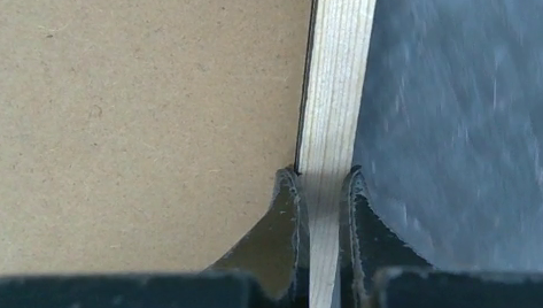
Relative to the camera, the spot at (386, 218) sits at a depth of 17cm.
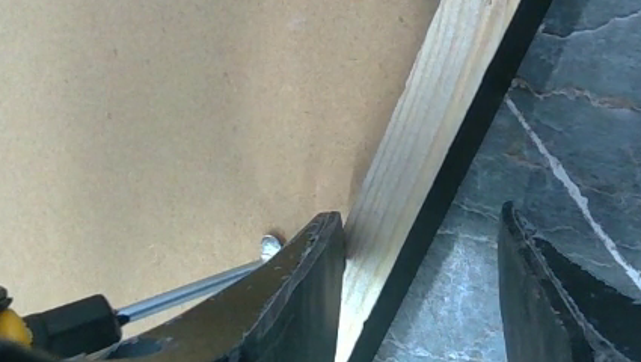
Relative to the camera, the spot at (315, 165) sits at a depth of 17cm.
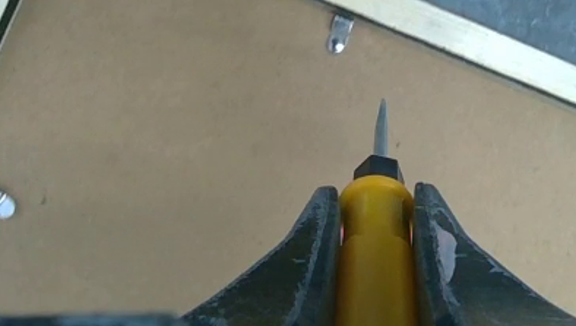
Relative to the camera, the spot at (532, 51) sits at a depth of 25cm.
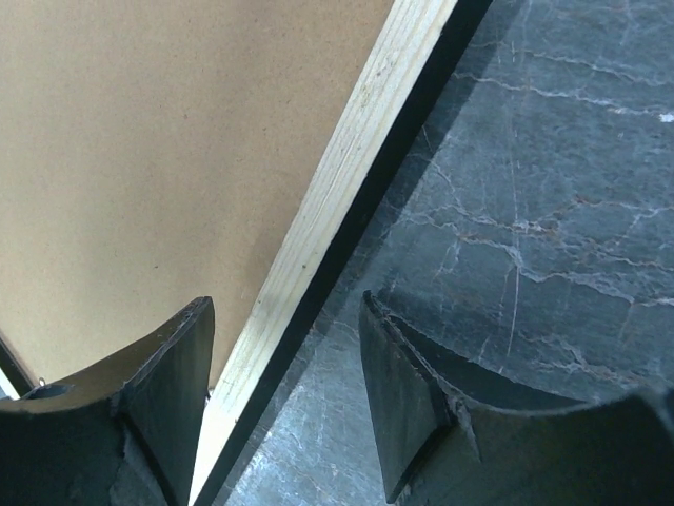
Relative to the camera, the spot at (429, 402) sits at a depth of 8cm.
